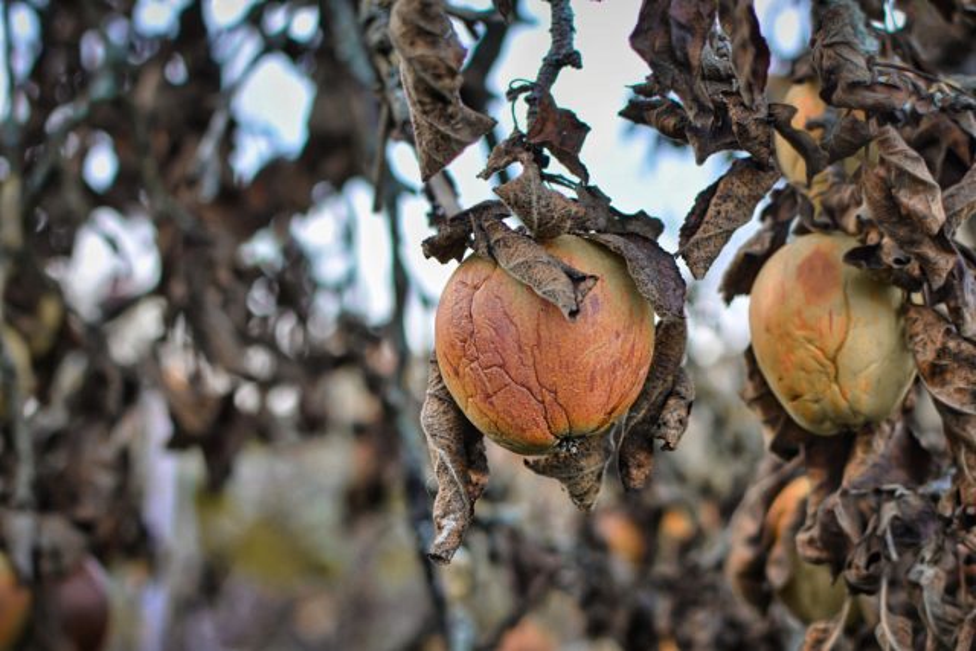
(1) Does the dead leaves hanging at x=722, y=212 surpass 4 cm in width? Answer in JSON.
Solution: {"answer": false}
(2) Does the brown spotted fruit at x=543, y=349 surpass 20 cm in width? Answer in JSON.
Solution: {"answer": false}
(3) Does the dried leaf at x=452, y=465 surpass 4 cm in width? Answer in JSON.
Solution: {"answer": false}
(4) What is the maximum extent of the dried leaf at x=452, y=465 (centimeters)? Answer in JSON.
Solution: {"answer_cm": 6.5}
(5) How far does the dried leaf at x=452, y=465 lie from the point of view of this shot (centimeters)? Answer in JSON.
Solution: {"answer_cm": 53.8}
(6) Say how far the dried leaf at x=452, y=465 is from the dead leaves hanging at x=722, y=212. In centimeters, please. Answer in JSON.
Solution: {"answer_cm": 11.7}
